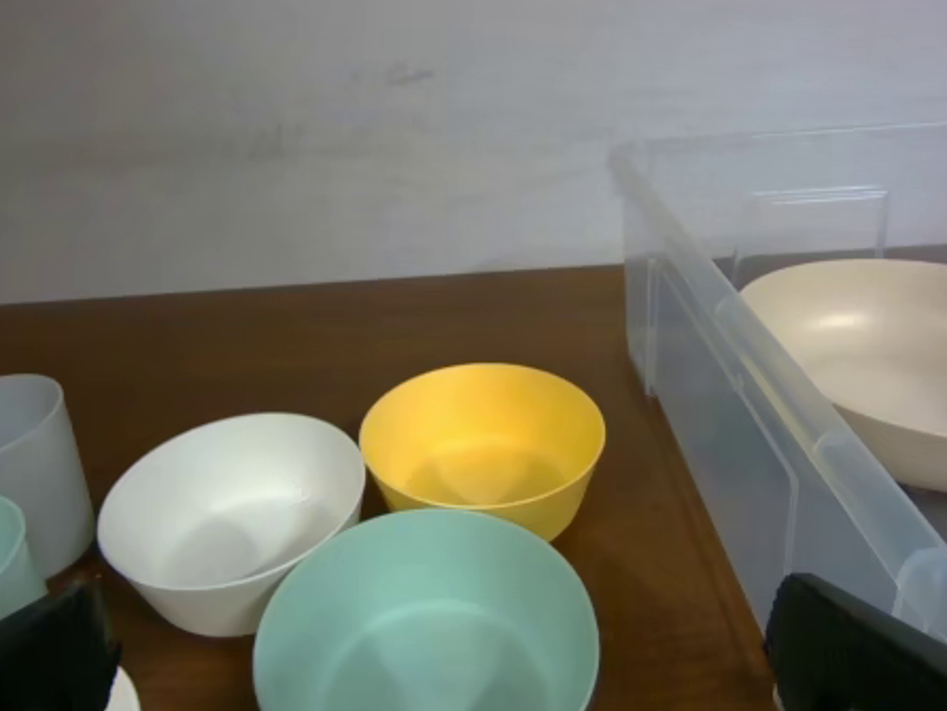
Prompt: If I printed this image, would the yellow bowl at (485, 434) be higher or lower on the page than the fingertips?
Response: Higher

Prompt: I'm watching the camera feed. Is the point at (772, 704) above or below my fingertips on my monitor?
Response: Below

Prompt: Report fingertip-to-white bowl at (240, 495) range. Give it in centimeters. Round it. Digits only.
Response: 29

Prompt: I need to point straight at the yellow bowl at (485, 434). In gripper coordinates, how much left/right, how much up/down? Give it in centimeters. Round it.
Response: right 2; down 14

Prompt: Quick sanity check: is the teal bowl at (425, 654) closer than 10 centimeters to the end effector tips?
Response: No

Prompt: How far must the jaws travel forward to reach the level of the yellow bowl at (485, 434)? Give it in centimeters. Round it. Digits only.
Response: 27

